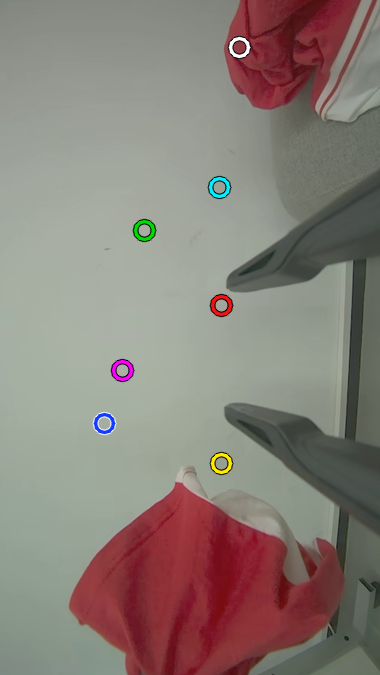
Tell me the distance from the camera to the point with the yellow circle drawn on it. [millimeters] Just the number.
635
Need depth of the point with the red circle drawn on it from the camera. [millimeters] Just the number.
579
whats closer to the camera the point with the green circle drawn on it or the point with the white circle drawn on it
point with the white circle drawn on it
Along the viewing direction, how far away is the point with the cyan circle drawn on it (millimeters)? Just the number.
543
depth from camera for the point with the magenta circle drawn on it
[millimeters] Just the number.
545
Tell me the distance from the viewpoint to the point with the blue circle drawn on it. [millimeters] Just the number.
550
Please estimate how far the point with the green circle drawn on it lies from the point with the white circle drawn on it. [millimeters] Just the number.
298
